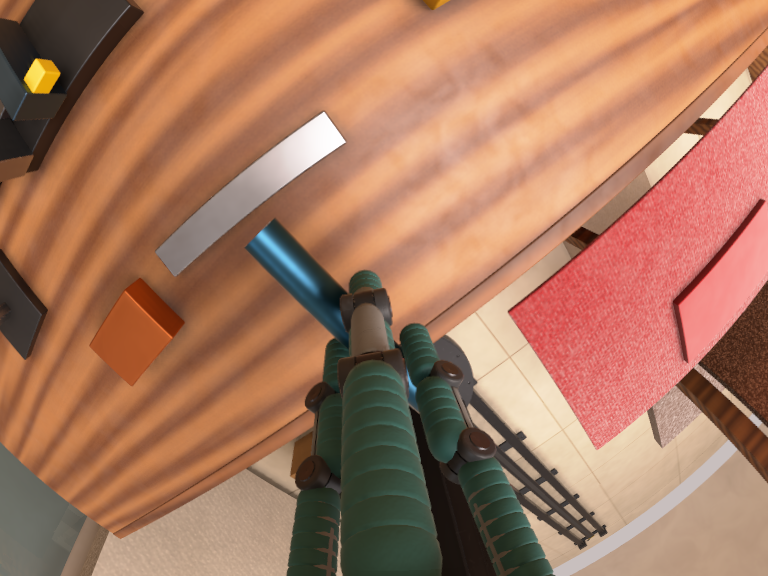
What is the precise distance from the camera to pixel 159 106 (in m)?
0.22

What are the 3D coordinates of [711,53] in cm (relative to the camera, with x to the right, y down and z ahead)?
(36.5, -26.1, 21.8)

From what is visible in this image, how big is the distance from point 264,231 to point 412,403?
0.385 ft

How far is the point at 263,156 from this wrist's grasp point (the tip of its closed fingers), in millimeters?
158

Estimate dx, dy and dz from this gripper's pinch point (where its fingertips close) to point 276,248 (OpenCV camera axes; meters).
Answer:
(-0.041, -0.041, -0.027)

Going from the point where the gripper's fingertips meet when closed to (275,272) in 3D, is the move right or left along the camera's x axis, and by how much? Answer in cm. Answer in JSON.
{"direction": "left", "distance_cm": 4.3}

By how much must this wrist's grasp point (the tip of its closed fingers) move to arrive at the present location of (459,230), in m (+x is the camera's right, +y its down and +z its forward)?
(0.065, -0.070, 0.108)

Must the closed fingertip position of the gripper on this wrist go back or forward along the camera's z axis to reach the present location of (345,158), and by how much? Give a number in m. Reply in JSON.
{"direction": "forward", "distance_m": 0.078}

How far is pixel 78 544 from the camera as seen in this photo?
0.67 m

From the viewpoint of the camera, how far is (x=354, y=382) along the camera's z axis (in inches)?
3.30

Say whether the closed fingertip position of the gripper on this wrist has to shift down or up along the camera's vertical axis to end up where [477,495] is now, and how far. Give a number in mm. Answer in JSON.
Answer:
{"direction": "down", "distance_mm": 43}

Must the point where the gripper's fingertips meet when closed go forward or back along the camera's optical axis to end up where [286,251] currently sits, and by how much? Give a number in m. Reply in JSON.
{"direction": "back", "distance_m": 0.025}

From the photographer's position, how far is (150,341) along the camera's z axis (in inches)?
10.41

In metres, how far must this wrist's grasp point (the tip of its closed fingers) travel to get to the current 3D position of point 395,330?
0.14

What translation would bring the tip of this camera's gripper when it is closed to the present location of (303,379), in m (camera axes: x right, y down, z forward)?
(-0.071, 0.062, 0.151)

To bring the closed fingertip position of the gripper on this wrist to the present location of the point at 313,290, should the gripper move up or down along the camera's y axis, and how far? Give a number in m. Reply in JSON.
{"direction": "up", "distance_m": 0.023}

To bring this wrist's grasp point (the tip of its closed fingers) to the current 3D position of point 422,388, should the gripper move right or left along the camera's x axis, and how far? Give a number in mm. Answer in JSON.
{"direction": "right", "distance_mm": 20}

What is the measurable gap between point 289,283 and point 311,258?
1.5 cm

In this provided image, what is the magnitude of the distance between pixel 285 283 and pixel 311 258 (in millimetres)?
16

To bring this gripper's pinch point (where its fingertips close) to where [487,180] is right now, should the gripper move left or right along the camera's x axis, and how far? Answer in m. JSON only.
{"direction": "right", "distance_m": 0.086}
